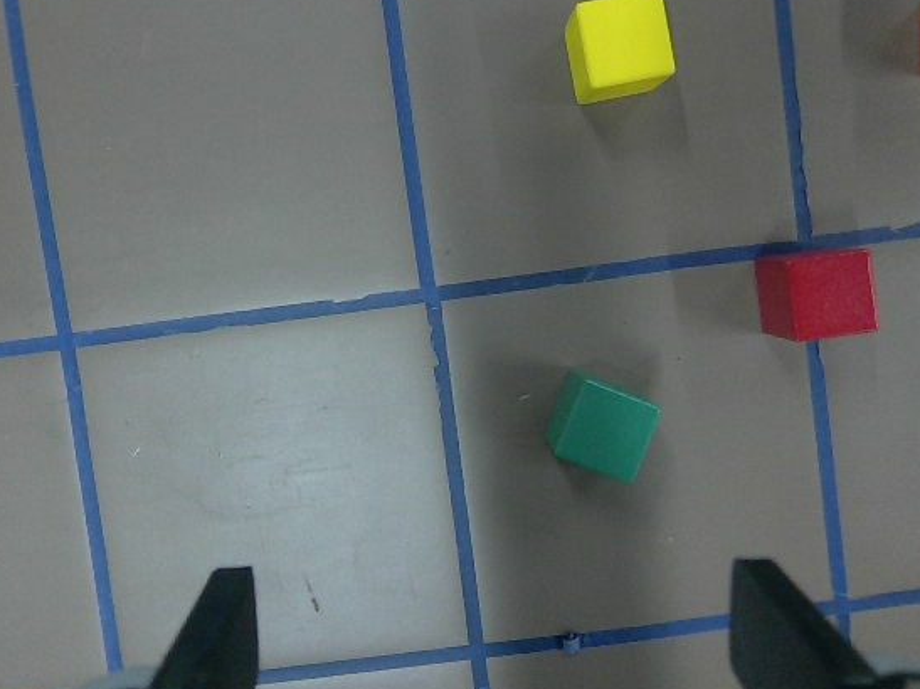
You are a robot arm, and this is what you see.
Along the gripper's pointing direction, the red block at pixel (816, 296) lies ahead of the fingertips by 29.5 cm.
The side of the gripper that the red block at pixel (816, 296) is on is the right.
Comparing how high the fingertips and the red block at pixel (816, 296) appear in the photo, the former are lower.
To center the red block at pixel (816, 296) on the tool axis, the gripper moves 21.0 cm right and 2.7 cm up.
